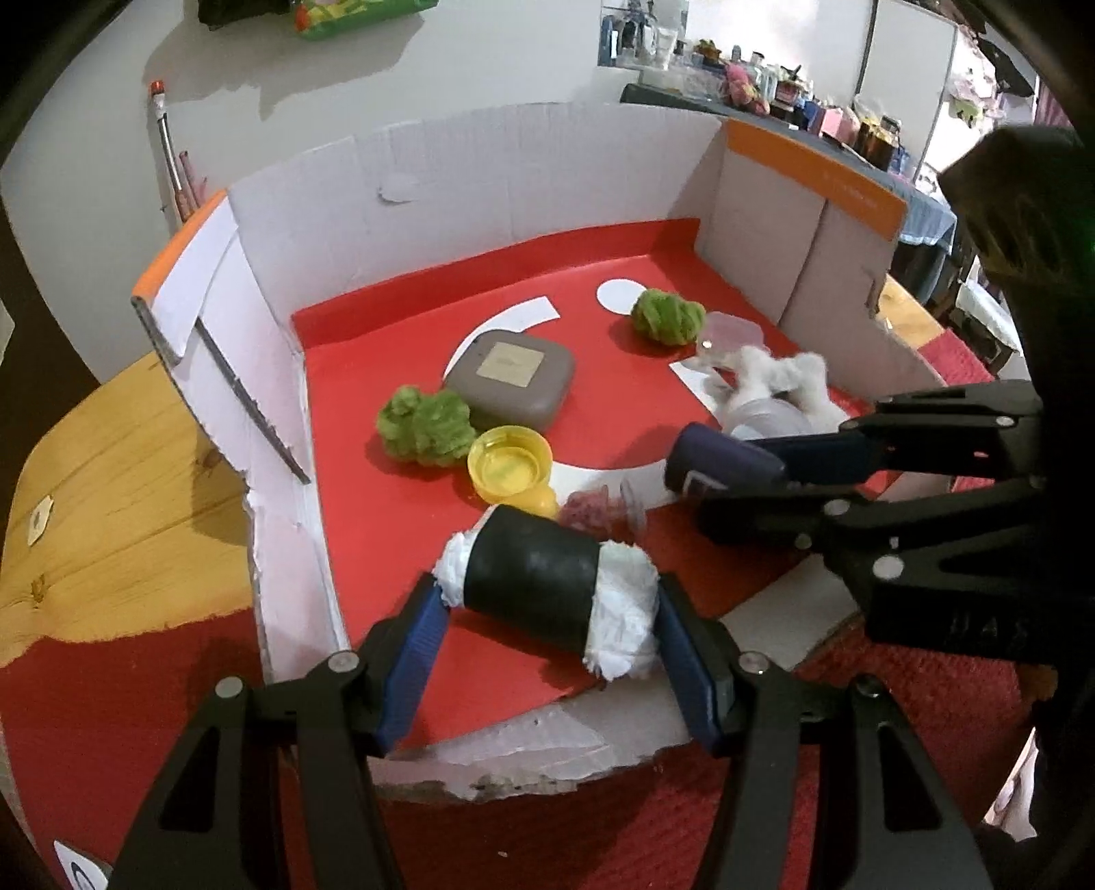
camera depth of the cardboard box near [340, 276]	7in
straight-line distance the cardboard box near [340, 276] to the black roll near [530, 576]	7in
